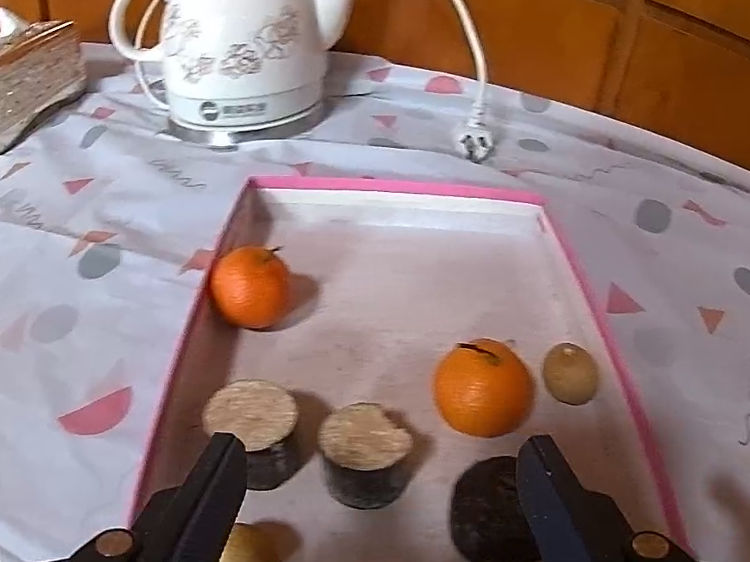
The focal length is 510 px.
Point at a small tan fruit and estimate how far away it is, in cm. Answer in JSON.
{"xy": [569, 372], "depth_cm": 21.1}
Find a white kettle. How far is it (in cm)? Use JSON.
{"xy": [244, 42], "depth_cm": 34.2}
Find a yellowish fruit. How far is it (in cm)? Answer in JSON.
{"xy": [245, 558], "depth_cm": 14.0}
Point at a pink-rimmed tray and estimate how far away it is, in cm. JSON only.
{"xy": [568, 275], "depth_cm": 26.3}
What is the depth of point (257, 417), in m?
0.175
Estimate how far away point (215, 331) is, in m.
0.229
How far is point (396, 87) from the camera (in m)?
0.465
